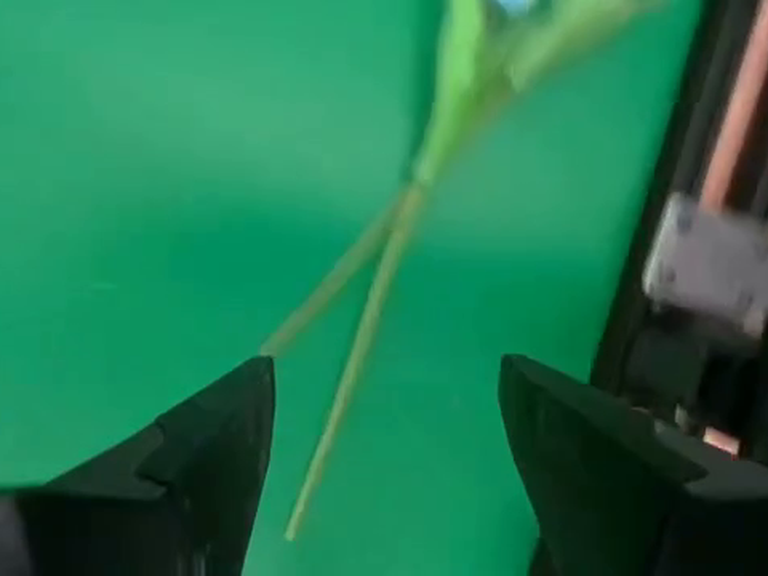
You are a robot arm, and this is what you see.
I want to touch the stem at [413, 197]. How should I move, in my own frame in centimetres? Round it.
3 cm to the right / 0 cm up / 18 cm forward
